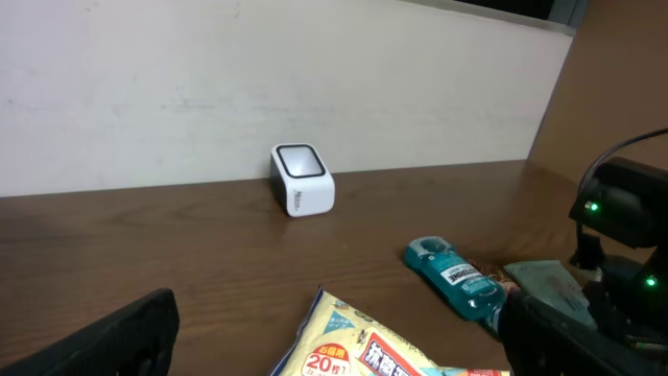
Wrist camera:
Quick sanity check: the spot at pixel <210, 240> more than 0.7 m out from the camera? No.
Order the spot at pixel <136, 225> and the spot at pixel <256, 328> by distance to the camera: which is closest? The spot at pixel <256, 328>.
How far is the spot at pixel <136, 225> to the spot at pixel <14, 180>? ~0.205 m.
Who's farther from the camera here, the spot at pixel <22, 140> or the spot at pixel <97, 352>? The spot at pixel <22, 140>.
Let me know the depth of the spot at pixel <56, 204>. ~0.509 m.
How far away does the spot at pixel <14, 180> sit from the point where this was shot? ~0.506 m.
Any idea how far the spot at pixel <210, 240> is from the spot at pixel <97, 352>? ~0.441 m.
